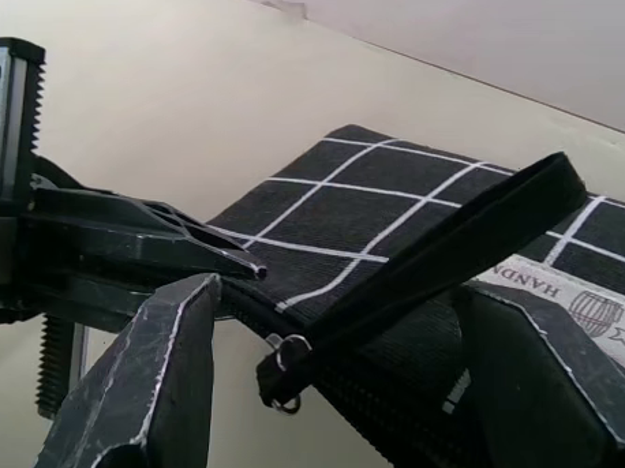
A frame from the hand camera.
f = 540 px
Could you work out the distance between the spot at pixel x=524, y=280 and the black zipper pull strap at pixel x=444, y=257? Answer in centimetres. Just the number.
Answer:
5.6
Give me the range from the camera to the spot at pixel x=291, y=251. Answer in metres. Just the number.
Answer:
0.173
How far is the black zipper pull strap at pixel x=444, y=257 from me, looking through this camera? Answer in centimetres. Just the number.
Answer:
9.1
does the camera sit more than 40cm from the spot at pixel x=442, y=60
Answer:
no
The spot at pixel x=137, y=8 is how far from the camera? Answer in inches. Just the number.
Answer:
14.9
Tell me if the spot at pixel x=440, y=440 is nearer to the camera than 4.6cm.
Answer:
no
